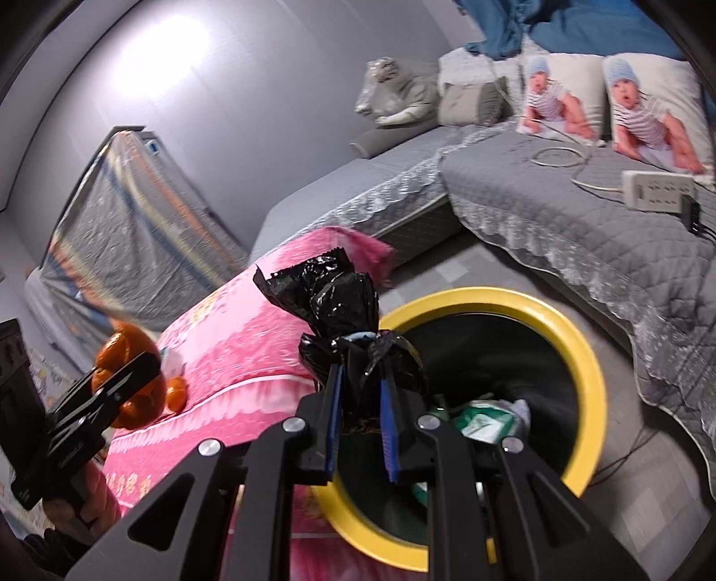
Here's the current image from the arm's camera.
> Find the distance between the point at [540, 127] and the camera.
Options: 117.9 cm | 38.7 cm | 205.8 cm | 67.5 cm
67.5 cm
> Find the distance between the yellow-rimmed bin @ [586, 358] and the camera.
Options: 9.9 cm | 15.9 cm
15.9 cm
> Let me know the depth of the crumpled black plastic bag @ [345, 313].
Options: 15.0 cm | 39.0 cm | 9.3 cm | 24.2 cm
15.0 cm
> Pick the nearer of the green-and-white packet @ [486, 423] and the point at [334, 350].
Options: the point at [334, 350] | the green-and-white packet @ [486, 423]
the point at [334, 350]
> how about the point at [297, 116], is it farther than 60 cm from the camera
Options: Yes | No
Yes
